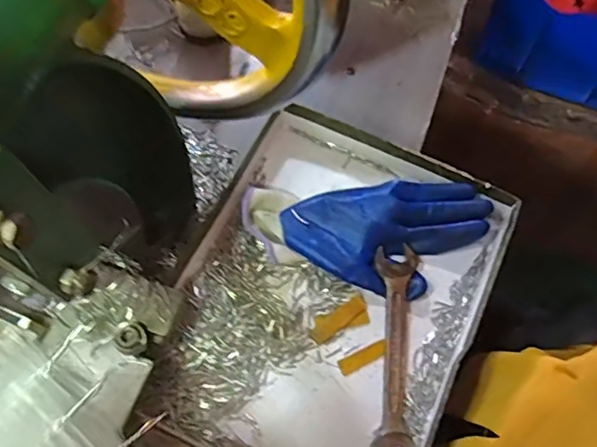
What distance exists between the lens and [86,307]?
0.416 metres

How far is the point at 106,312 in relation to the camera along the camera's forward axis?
417 mm

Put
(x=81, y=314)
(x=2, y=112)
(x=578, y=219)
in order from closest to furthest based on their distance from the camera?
(x=2, y=112)
(x=81, y=314)
(x=578, y=219)

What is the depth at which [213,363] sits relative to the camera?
1.490 ft

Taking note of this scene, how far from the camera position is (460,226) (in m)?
0.484

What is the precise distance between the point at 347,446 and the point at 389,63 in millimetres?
365

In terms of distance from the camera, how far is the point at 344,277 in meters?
0.478

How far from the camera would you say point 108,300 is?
41.9 cm

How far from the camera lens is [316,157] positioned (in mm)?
530

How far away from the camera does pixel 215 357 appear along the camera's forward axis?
0.456m

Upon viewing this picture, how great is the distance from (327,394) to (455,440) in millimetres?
107

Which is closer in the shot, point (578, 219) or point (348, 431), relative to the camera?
point (348, 431)

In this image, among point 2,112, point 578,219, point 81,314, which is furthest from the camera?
point 578,219

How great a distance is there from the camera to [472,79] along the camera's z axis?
0.890m

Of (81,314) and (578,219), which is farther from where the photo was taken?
(578,219)

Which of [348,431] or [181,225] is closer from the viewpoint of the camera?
[348,431]

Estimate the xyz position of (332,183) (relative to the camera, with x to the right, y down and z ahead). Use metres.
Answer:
(0.031, -0.036, 0.519)

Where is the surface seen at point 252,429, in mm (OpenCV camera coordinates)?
(-36, 161, 440)

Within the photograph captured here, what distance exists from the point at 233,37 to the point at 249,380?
26.0 centimetres

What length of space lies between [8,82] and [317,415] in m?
0.314

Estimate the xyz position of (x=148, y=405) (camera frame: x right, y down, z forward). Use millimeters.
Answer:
(-116, 142, 442)

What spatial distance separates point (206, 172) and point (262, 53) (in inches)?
7.81

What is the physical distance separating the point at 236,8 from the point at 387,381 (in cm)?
29.4
